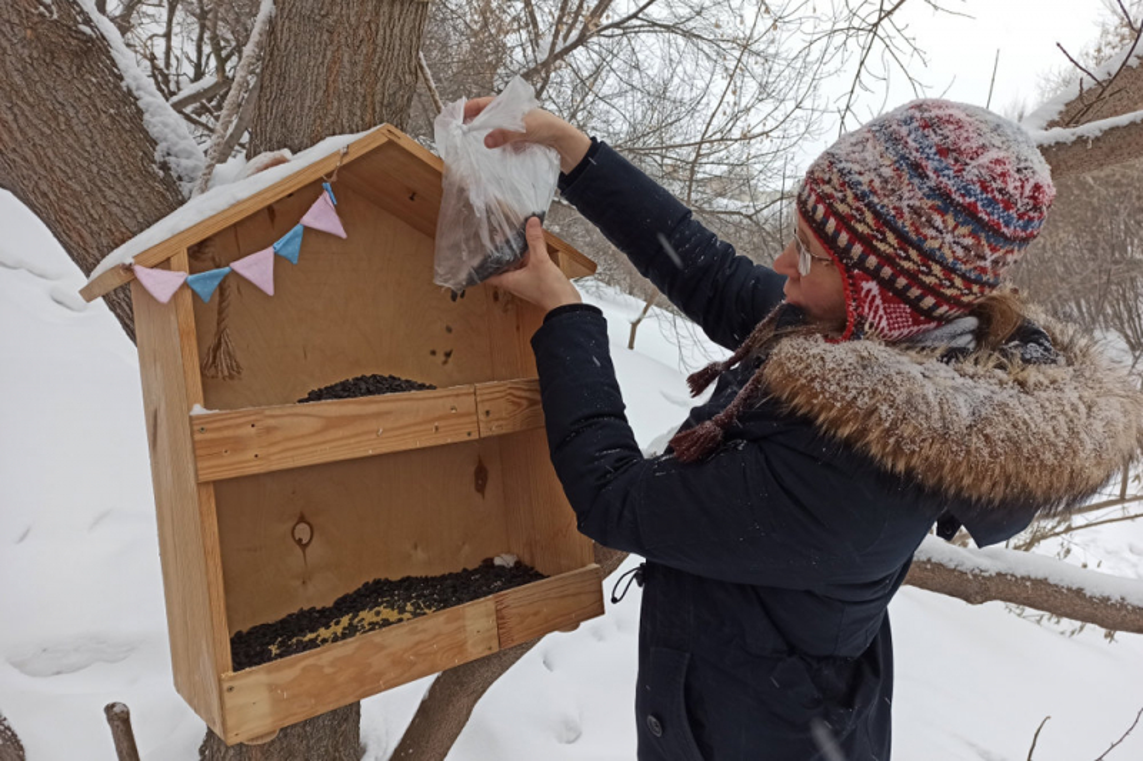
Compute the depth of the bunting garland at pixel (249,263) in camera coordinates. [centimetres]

108.7 centimetres

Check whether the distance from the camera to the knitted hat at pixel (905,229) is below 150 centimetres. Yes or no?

yes

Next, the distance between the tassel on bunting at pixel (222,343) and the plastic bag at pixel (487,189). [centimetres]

34.8 centimetres

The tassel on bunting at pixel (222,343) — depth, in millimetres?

1171 millimetres

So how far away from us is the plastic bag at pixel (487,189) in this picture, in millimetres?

1101 millimetres

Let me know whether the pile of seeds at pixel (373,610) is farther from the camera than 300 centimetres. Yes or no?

no

